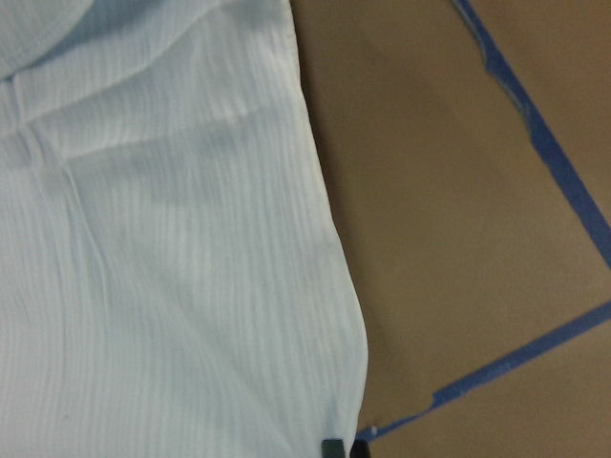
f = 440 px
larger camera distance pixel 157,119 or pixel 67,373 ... pixel 67,373
